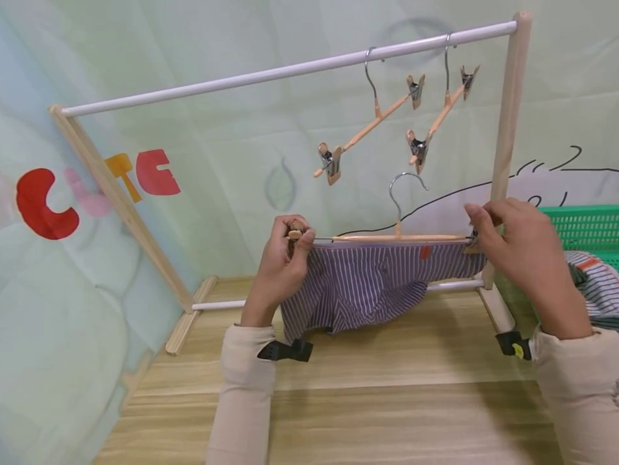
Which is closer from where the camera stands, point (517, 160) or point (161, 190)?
point (517, 160)

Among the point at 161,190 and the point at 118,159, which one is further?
the point at 161,190

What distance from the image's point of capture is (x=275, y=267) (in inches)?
14.92

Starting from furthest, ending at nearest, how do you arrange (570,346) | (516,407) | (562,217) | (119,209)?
(562,217)
(119,209)
(516,407)
(570,346)

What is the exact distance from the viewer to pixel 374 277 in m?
0.437

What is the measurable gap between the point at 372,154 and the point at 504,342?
38.1cm

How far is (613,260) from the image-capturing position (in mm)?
563

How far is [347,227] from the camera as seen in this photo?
2.133 feet

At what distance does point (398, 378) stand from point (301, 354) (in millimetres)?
173

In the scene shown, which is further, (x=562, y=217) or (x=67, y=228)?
(x=562, y=217)

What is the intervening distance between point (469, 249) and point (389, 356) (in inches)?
9.02

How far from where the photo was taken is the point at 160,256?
1.938ft

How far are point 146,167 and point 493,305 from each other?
68.1 cm

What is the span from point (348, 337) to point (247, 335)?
0.243m

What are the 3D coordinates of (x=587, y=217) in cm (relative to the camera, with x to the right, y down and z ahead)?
(52.7, -3.0, 57.2)

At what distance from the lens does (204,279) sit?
75.3 centimetres

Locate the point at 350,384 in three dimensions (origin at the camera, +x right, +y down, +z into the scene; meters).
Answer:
(0.063, 0.253, 0.471)

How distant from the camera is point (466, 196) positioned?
23.48 inches

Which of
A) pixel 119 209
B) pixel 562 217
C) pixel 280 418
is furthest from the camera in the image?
pixel 562 217

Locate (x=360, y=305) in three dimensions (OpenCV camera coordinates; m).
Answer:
(0.076, 0.120, 0.464)

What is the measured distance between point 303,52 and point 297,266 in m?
0.354

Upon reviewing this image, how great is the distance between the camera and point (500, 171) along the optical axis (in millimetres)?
438

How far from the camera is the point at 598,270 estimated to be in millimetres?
392
